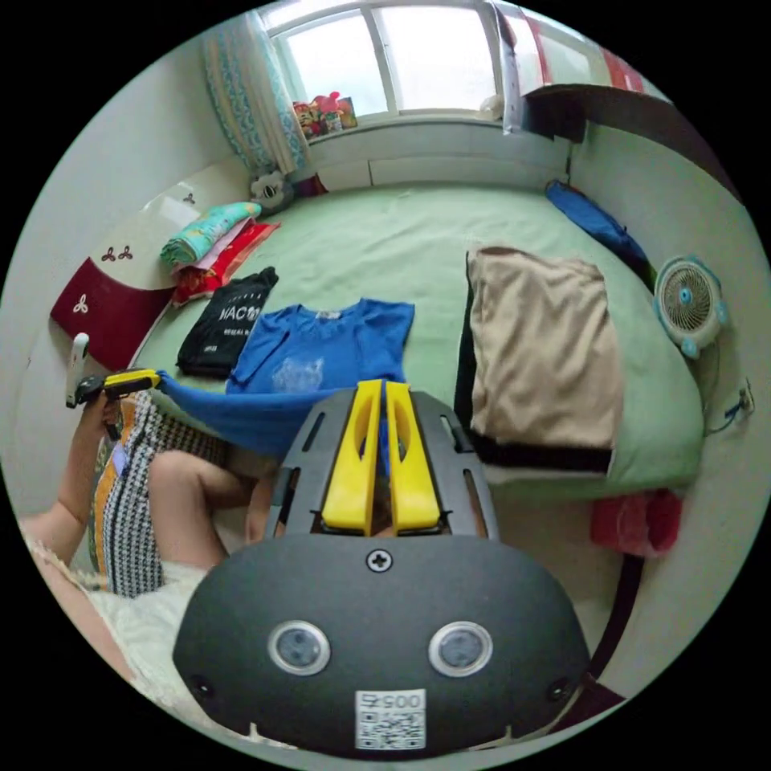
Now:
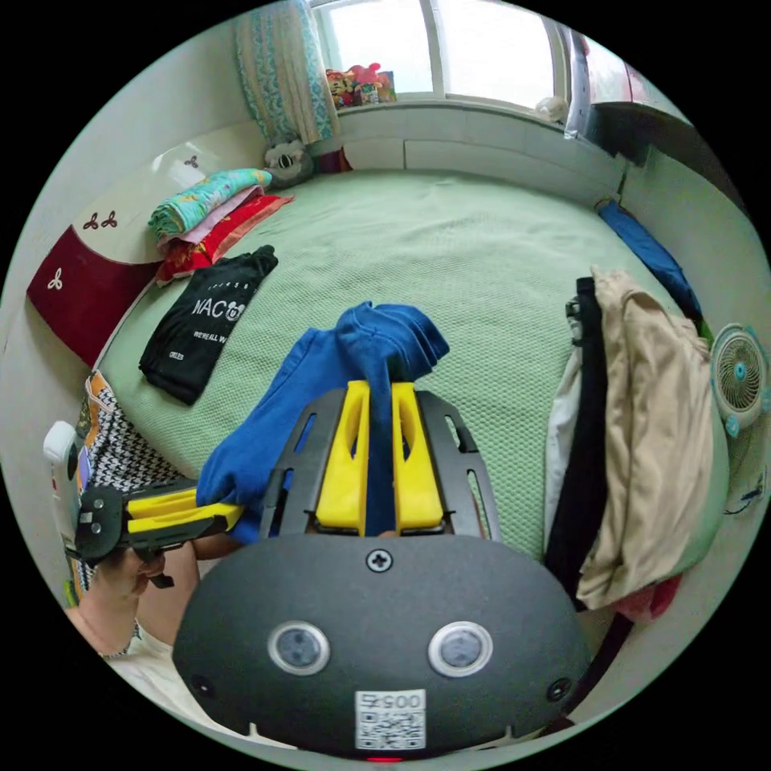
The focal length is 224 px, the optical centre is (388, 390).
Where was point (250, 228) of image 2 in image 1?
[249, 253]
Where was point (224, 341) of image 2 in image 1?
[248, 334]
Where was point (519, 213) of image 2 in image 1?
[463, 210]
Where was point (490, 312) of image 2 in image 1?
[422, 288]
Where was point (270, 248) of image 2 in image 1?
[272, 268]
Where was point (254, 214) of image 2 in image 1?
[251, 241]
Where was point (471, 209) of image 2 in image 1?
[423, 215]
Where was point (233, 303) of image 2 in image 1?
[251, 308]
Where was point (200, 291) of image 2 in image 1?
[222, 303]
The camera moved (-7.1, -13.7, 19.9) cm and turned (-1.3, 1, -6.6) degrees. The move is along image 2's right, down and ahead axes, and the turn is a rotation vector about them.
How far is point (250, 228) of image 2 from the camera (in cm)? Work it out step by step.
Match in image 1: (249, 253)
Lens distortion: too large to triangulate
Estimated depth ≈ 79.4 cm
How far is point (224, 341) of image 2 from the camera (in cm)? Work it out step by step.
Match in image 1: (248, 334)
Lens distortion: too large to triangulate
Estimated depth ≈ 41.4 cm
